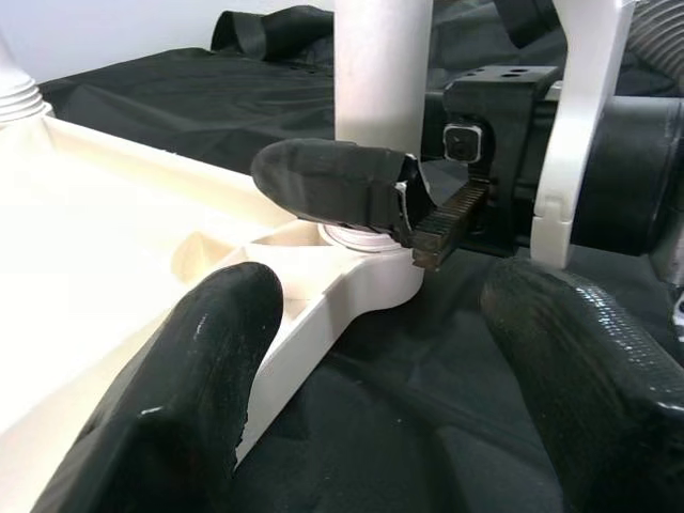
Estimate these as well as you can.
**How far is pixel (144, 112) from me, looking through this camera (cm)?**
Estimated at 45.3 cm.

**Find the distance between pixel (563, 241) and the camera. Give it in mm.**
Looks like 124 mm.

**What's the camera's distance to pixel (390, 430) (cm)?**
Looks like 16.2 cm.

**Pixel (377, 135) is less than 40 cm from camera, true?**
yes

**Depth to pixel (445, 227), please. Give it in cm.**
12.3 cm or so.

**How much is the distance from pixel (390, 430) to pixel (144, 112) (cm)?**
Somewhere around 42.5 cm.

